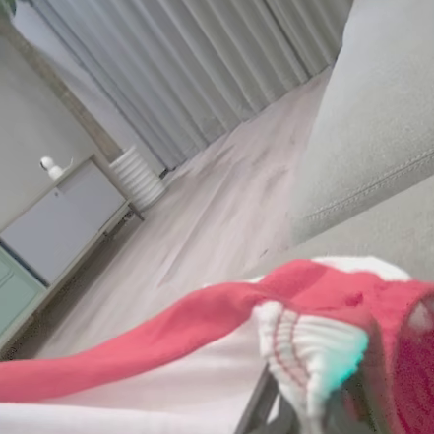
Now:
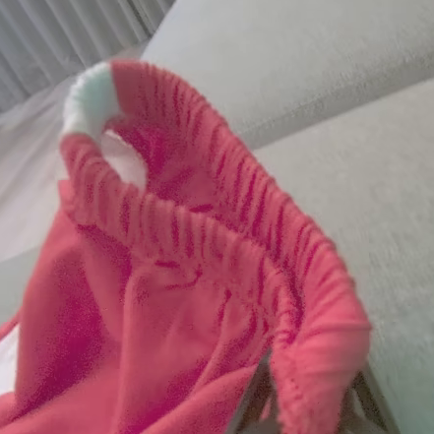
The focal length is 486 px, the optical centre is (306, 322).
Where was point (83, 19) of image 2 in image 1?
[253, 71]
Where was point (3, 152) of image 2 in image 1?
[191, 194]
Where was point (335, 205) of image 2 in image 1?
out of view
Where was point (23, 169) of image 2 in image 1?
[209, 207]
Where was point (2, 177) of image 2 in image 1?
[192, 215]
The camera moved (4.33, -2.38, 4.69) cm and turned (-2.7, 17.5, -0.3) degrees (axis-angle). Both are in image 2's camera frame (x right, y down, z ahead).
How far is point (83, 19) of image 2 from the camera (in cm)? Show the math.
In image 1: (253, 71)
Lens distortion: too large to triangulate
Estimated depth ≈ 306.9 cm
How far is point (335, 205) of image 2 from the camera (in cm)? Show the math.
In image 1: out of view, so can't triangulate
Estimated depth ≈ 20.9 cm
